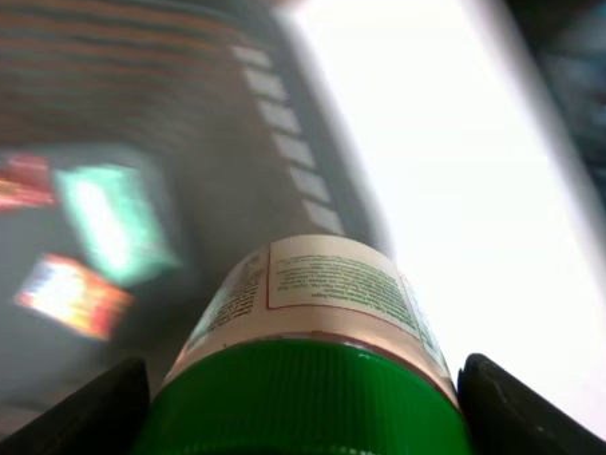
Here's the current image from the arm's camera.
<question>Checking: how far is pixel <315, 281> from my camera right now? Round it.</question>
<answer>Approx. 0.09 m</answer>
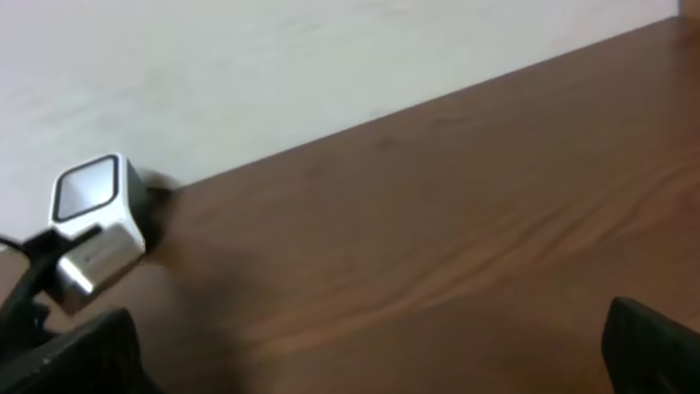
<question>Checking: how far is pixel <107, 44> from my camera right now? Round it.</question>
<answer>Approx. 0.52 m</answer>
